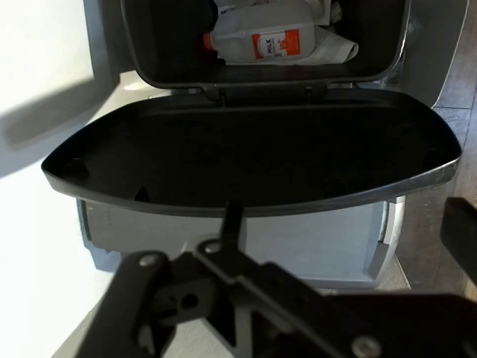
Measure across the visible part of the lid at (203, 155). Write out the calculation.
Actual size ≈ 38.9 cm
Edges: (43, 162), (459, 146)
Size in the image = √((459 − 43)² + (162 − 146)²) = 416 px
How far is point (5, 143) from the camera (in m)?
0.406
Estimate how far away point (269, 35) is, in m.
0.797
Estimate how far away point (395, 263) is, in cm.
74.8
